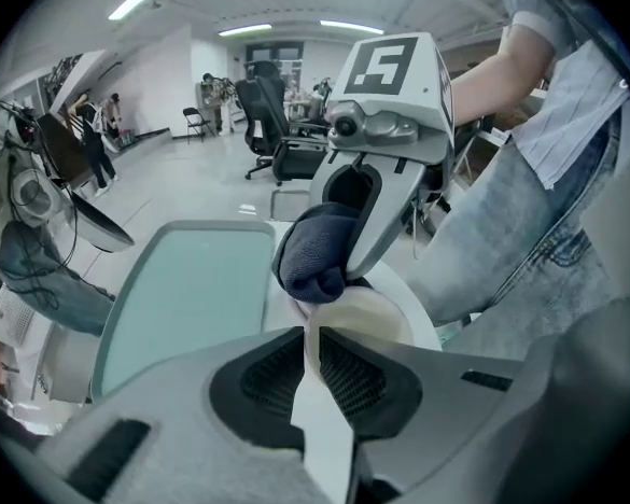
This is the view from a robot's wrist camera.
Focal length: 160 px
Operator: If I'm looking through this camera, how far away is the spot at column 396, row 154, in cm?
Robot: 9.7 cm.
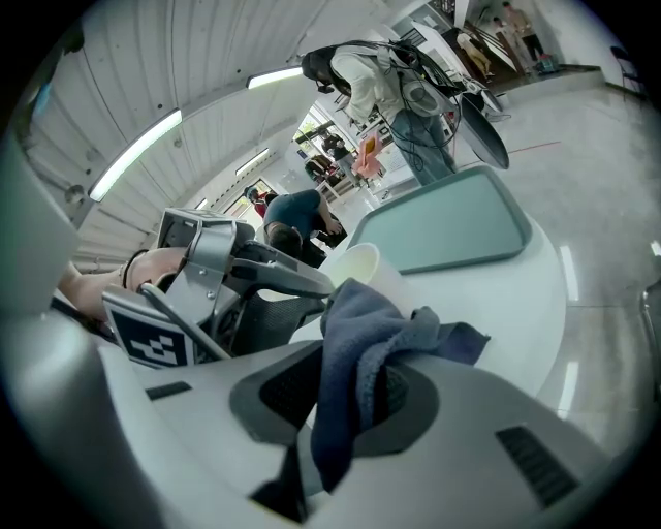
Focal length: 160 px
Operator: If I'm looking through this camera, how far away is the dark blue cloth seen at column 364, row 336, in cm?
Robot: 8.0 cm.
